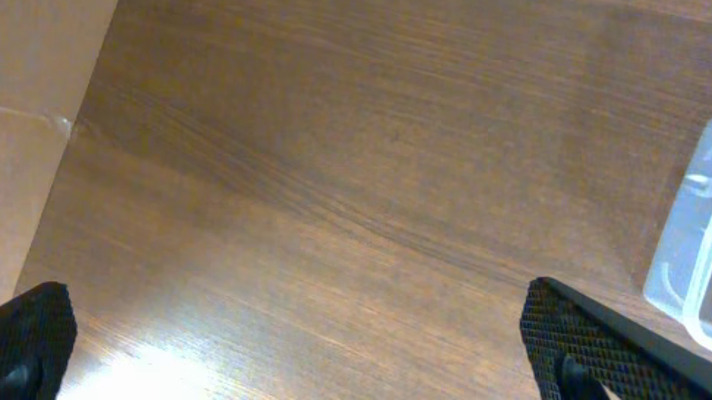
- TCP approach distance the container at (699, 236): 187 millimetres.
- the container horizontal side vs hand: Right.
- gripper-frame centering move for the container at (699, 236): 270 millimetres to the right, 128 millimetres down.
